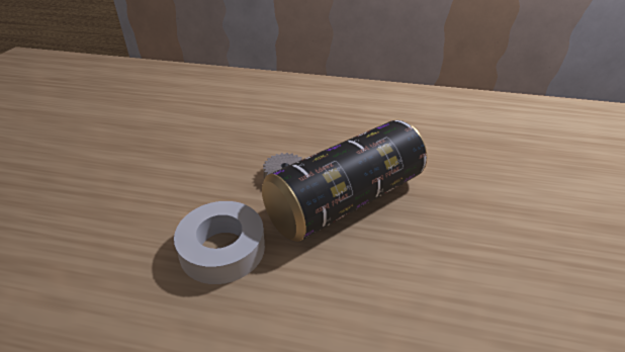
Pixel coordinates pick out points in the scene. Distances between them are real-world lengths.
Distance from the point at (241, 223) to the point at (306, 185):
57mm
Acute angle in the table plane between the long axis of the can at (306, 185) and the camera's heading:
52 deg
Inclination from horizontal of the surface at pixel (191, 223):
0 deg
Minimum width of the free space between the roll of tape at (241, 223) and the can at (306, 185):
10mm
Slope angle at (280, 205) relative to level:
90 deg
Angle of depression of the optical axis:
39 deg
